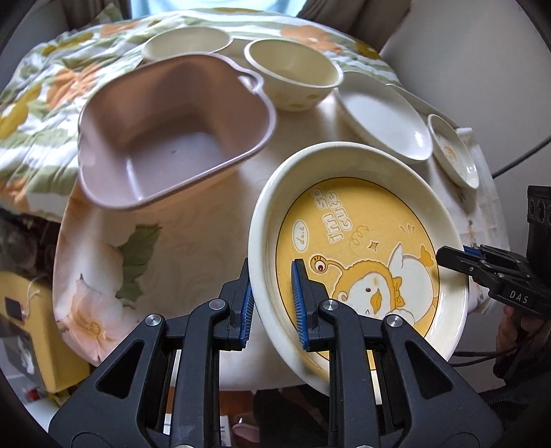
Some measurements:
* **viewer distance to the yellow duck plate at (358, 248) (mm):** 146
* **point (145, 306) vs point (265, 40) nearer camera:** point (145, 306)
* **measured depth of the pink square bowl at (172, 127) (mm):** 183
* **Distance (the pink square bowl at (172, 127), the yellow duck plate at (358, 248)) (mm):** 201
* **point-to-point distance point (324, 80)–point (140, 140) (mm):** 218
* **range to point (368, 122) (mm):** 265
